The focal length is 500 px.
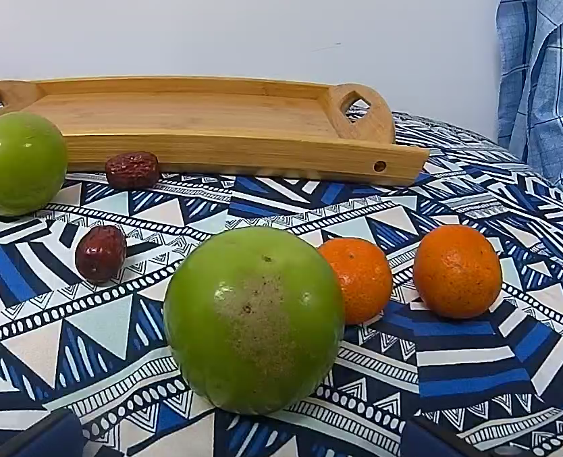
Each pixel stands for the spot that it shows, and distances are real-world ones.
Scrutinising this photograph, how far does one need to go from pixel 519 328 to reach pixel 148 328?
16.0 cm

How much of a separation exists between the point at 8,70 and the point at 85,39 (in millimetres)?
136

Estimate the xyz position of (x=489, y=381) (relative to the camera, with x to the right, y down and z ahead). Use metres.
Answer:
(0.081, 0.056, 0.175)

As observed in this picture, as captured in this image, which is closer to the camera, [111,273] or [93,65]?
[111,273]

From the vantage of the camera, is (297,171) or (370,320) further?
(297,171)

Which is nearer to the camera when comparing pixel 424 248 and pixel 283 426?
pixel 283 426

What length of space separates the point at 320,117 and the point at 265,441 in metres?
0.35

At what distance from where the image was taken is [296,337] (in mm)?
133

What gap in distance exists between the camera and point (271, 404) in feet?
0.46

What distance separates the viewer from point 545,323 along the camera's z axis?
0.21 meters

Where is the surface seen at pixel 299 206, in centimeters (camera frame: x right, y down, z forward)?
(1.0, -1.3, 28.2)

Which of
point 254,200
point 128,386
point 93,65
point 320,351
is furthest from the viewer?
point 93,65

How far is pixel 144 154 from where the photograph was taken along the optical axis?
0.28 metres

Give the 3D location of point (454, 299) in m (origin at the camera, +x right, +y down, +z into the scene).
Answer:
(0.070, 0.027, 0.194)

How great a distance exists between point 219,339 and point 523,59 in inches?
27.69

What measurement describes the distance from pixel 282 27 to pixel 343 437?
0.63 metres

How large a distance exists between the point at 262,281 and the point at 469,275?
9.8cm

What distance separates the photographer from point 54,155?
0.24m

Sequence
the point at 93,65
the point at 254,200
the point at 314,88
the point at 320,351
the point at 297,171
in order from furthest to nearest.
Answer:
1. the point at 93,65
2. the point at 314,88
3. the point at 297,171
4. the point at 254,200
5. the point at 320,351

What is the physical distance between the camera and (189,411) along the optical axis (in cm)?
15.4

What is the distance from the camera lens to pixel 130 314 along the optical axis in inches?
7.38

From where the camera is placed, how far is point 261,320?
0.428 ft

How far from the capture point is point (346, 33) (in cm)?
67.4
